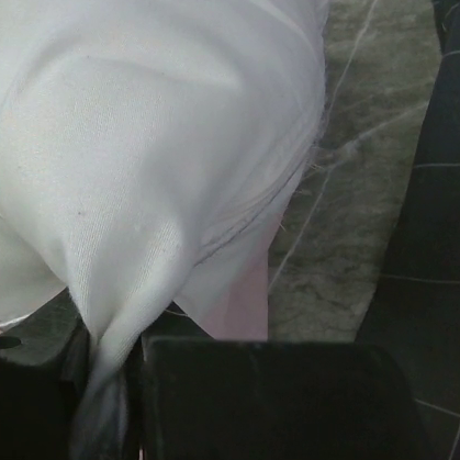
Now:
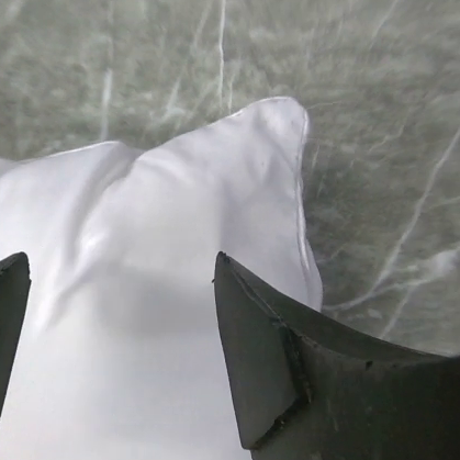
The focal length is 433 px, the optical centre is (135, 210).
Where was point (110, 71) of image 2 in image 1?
hidden
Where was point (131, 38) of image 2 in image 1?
hidden
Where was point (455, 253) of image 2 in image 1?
[356, 141]
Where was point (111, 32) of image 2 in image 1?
hidden
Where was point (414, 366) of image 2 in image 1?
on the gripper
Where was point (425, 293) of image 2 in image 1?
[340, 172]
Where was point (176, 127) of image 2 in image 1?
hidden
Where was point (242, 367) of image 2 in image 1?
on the gripper
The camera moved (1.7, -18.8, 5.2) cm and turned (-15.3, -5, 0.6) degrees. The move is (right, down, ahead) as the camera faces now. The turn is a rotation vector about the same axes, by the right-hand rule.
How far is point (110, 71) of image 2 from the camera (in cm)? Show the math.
Same point in image 1: hidden, so can't triangulate
Depth by eye ≈ 37.7 cm
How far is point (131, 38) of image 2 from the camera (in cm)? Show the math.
Same point in image 1: hidden, so can't triangulate
Depth by eye ≈ 37.1 cm
